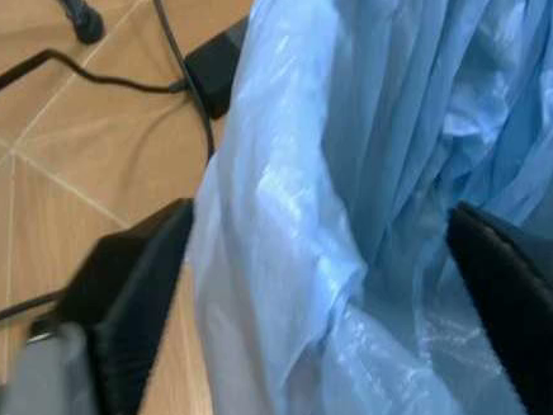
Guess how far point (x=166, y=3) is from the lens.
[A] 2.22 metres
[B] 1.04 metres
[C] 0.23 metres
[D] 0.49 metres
D
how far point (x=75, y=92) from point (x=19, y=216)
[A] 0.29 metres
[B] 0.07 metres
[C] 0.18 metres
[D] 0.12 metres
D
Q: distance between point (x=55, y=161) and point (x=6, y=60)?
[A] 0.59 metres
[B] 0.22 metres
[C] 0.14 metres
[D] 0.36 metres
C
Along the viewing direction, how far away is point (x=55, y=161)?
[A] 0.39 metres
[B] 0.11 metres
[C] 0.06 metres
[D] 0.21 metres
A
